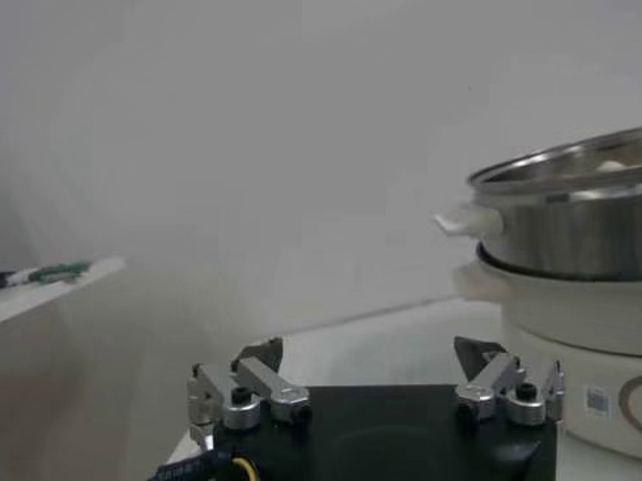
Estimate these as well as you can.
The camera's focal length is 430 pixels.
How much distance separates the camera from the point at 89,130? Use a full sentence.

The point at 89,130 appears at a camera distance of 29.3 inches.

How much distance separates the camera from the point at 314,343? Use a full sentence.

The point at 314,343 appears at a camera distance of 27.3 inches.

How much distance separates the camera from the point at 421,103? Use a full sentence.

The point at 421,103 appears at a camera distance of 26.1 inches.

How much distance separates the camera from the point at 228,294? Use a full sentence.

The point at 228,294 appears at a camera distance of 30.5 inches.

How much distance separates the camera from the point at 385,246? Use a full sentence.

The point at 385,246 appears at a camera distance of 28.4 inches.

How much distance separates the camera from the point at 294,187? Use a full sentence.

The point at 294,187 appears at a camera distance of 28.3 inches.

